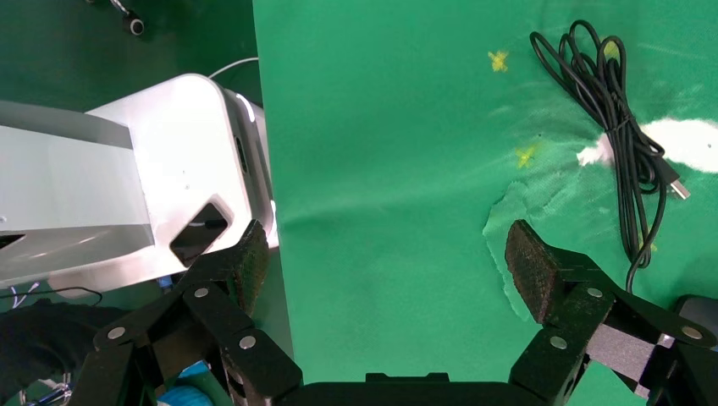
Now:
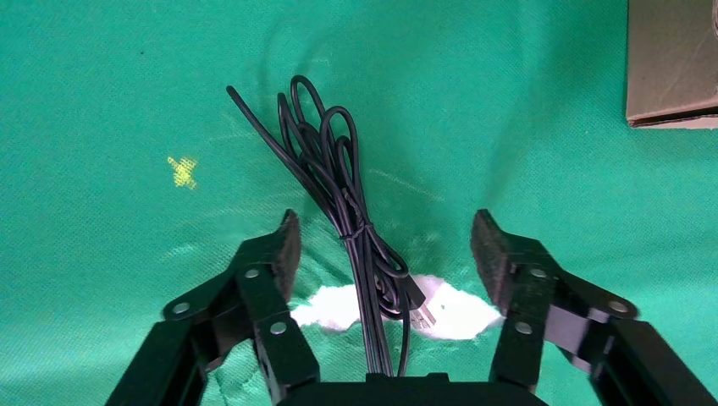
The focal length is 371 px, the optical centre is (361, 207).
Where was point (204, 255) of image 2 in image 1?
[514, 115]
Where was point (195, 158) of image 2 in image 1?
[506, 51]
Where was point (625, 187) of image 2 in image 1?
out of view
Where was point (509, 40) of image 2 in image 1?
out of view
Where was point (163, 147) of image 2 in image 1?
[485, 45]
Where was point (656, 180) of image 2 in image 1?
out of view
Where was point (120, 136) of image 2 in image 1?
[458, 42]
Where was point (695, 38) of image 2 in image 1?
out of view
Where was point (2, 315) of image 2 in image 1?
[384, 161]
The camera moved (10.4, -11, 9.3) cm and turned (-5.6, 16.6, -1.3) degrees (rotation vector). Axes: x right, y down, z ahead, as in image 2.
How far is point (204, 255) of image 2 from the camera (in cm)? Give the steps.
In image 1: (514, 115)
Lens distortion: small
Without the rotation = (514, 115) rotated by (5.6, -16.6, 1.3) degrees = (403, 86)
Disparity in x = 403 − 204 = 199 px
Pixels from centre = 403 − 361 = 42 px
Depth = (focal length × move right − pixels from centre × move ahead) ÷ disparity = (371 × 10.4 − 42 × 9.3) ÷ 199 = (3858.4 − 390.6) ÷ 199 = 3467.8 ÷ 199 = 17.4 cm
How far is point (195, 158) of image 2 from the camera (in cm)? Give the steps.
In image 1: (506, 51)
Lens distortion: small
Without the rotation = (506, 51) rotated by (5.6, -16.6, 1.3) degrees = (399, 21)
Disparity in x = 399 − 195 = 204 px
Pixels from centre = 399 − 361 = 38 px
Depth = (focal length × move right − pixels from centre × move ahead) ÷ disparity = (371 × 10.4 − 38 × 9.3) ÷ 204 = (3858.4 − 353.4) ÷ 204 = 3505 ÷ 204 = 17.2 cm
